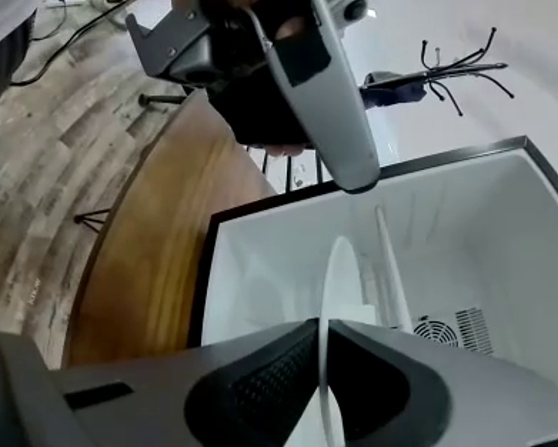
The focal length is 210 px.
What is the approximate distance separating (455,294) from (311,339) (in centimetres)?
35.9

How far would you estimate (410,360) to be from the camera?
0.188 feet

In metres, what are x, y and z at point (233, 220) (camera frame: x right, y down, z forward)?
(-0.063, -0.004, 0.299)

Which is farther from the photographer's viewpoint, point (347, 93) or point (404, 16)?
point (404, 16)

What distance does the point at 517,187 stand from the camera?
173mm

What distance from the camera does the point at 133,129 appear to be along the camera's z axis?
970mm

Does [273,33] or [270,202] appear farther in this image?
[270,202]

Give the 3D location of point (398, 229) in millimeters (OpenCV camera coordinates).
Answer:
(179, 10, 291)

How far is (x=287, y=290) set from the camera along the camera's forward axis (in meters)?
0.42

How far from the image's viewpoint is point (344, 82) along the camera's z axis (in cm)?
7.0

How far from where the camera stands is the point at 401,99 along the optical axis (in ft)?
2.14

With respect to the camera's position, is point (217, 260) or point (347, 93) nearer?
point (347, 93)

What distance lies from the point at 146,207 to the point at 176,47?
207 millimetres

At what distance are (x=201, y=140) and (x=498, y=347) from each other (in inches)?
24.52

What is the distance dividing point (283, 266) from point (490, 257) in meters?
0.37

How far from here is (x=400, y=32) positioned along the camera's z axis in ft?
8.04

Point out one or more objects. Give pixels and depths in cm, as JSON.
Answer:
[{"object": "open white fridge", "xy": [504, 250], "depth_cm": 21.8}]

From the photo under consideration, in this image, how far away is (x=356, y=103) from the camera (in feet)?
0.24
